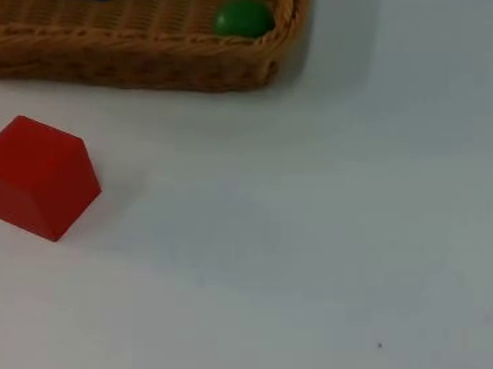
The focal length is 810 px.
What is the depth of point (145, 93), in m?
0.59
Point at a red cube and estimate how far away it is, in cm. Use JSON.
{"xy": [35, 175], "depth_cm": 47.2}
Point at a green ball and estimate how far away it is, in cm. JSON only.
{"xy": [245, 15], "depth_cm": 56.9}
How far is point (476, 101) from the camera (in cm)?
58.1
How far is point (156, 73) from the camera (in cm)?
57.7
